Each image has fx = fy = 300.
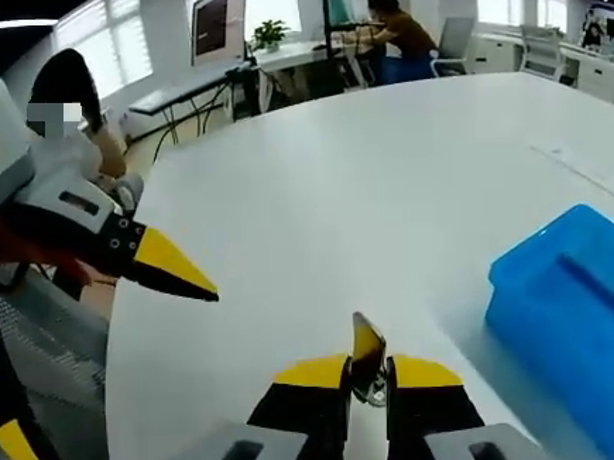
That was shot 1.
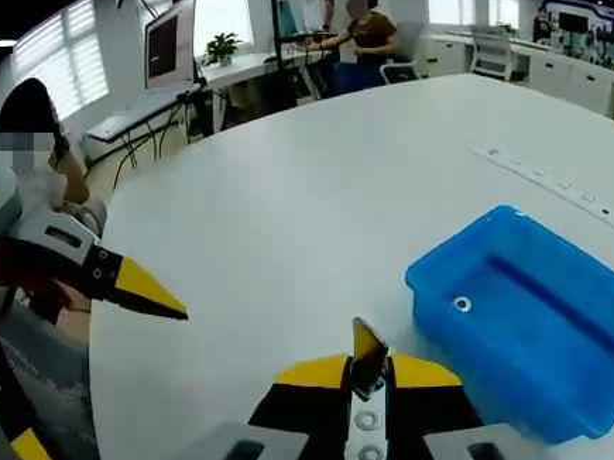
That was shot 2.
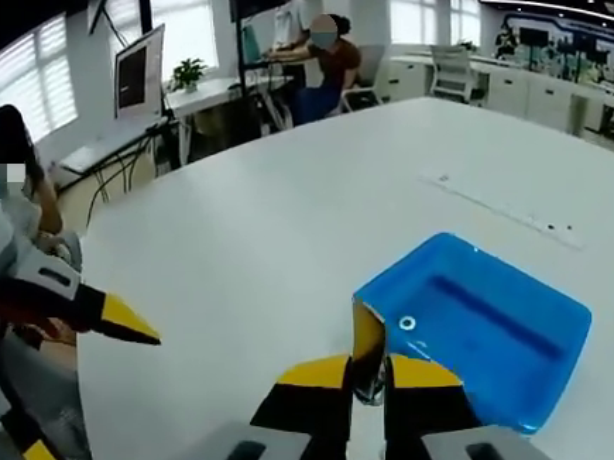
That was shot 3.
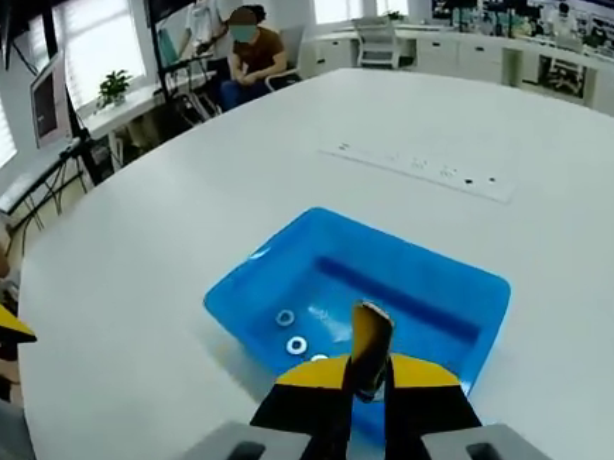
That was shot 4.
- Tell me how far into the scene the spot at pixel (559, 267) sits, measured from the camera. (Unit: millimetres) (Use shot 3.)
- 252 millimeters from the camera.
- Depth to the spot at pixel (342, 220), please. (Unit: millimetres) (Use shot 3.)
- It's about 397 millimeters away.
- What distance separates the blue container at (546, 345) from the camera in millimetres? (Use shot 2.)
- It's about 155 millimeters away.
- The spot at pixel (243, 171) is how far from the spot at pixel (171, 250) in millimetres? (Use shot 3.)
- roughly 240 millimeters
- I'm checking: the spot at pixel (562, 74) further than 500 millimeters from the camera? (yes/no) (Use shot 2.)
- yes
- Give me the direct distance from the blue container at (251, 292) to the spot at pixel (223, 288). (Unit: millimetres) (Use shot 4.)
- approx 26 millimeters
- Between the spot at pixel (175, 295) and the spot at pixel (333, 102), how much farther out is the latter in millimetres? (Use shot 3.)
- Close to 1557 millimeters.
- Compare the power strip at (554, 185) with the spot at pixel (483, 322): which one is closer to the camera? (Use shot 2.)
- The spot at pixel (483, 322), by the look of it.
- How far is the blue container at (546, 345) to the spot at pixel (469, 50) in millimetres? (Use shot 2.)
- Just about 2773 millimeters.
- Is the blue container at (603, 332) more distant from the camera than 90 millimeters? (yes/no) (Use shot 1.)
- yes
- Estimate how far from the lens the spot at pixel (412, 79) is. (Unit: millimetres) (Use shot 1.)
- 1660 millimeters.
